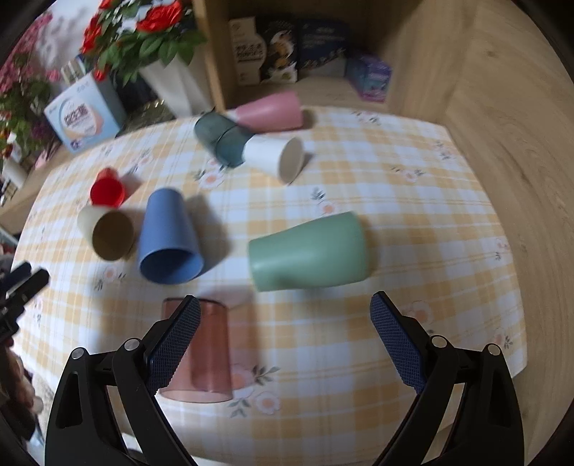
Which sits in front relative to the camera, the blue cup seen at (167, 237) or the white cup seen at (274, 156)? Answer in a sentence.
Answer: Out of the blue cup seen at (167, 237) and the white cup seen at (274, 156), closest to the camera is the blue cup.
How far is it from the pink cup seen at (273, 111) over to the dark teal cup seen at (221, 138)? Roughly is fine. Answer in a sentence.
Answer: The direct distance between the pink cup seen at (273, 111) and the dark teal cup seen at (221, 138) works out to 105 millimeters.
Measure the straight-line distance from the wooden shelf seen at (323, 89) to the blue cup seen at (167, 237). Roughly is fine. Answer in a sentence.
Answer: Measured point to point, the wooden shelf seen at (323, 89) and the blue cup seen at (167, 237) are 565 millimeters apart.
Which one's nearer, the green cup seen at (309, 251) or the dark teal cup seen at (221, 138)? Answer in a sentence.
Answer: Between the green cup seen at (309, 251) and the dark teal cup seen at (221, 138), the one that comes first in depth is the green cup.
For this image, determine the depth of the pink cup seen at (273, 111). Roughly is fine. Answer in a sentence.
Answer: From the look of it, the pink cup seen at (273, 111) is 322 millimeters from the camera.
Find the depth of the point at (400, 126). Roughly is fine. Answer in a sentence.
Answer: Along the camera's viewing axis, the point at (400, 126) is 388 millimeters out.
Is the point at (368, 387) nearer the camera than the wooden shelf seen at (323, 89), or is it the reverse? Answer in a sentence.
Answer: From the camera's viewpoint, the closer of the point at (368, 387) and the wooden shelf seen at (323, 89) is the point at (368, 387).
